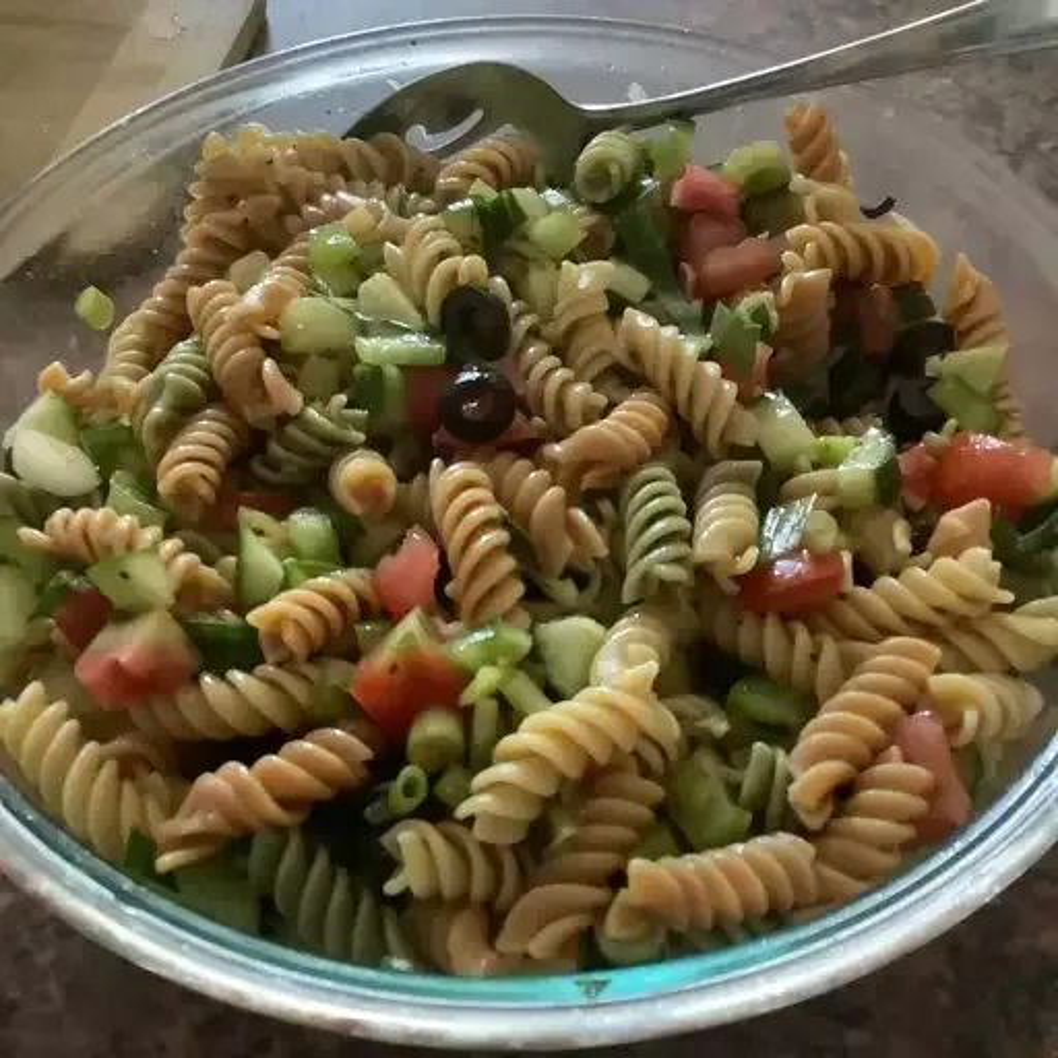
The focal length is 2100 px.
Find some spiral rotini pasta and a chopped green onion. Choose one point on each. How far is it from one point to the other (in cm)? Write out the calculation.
Spiral rotini pasta: pixel (565, 751), depth ~ 36.3 cm
Chopped green onion: pixel (434, 740), depth ~ 37.2 cm
Gap in the image plane ~ 2.3 cm
Depth gap = 37.2 - 36.3 = 0.9 cm
Total distance = sqrt(gap in the image plane**2 + depth gap**2) = sqrt(2.3**2 + 0.9**2) = 2.5 cm
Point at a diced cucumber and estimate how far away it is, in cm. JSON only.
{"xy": [257, 567], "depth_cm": 39.9}
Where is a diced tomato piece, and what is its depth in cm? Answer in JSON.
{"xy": [941, 767], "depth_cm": 37.0}
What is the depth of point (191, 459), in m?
0.414
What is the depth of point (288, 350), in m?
0.435
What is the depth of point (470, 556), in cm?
39.1
